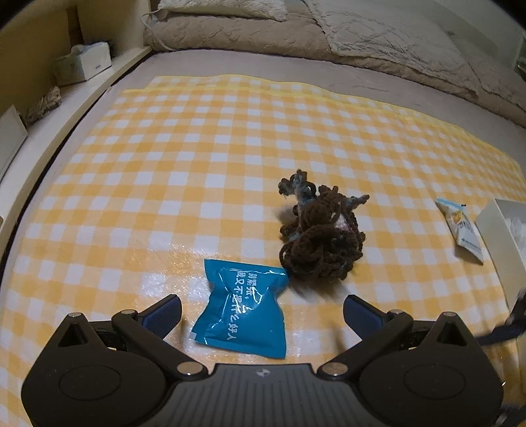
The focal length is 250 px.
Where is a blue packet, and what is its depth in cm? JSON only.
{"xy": [242, 315], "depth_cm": 15.6}
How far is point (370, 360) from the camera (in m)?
0.065
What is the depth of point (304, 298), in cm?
18.6
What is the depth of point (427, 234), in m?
0.245
